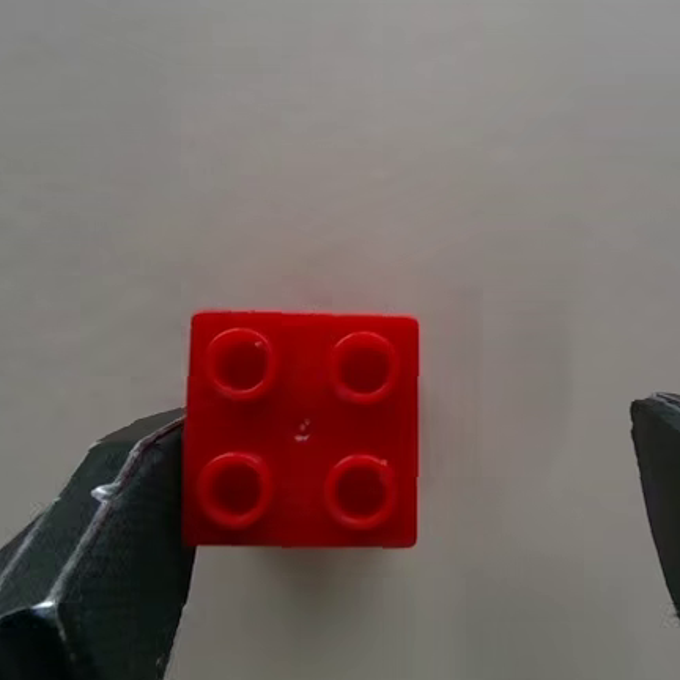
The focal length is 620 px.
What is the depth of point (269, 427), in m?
0.084
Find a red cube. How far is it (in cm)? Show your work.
Pixel: (304, 432)
Endpoints: (185, 427), (418, 431)
Apparent span = sqrt((418 - 185)^2 + (431 - 427)^2) = 233 px
Physical span: about 3.2 cm
Distance from the camera = focal length * physical span / apparent span = 620 * 3.2 / 233 = 8.5 cm
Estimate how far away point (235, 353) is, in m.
0.084
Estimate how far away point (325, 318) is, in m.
0.086
